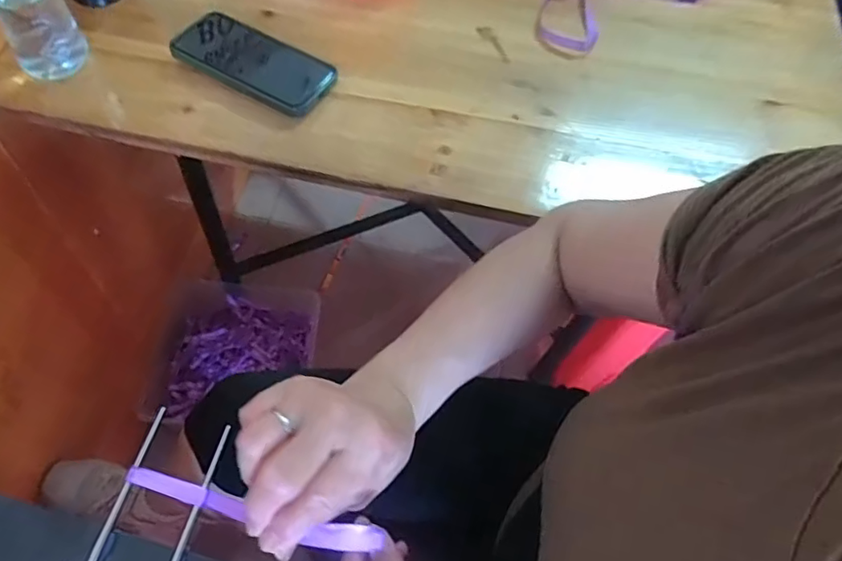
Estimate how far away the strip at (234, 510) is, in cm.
33.1
